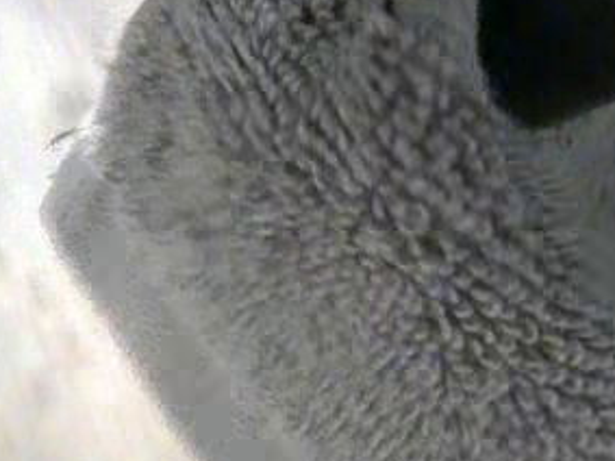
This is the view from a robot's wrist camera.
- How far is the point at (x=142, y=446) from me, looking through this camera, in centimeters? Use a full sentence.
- In camera coordinates, the point at (x=142, y=446) has a depth of 64.8 cm.
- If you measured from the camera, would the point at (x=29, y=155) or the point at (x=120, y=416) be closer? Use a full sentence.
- Comparing how far the point at (x=29, y=155) and the point at (x=120, y=416) are from the camera, the nearer is the point at (x=120, y=416).
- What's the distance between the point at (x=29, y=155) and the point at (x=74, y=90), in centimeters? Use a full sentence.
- In the real scene, the point at (x=29, y=155) and the point at (x=74, y=90) are separated by 9.1 cm, point to point.
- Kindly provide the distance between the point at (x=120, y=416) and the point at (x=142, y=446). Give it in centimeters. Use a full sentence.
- The actual distance between the point at (x=120, y=416) and the point at (x=142, y=446) is close to 3.1 cm.
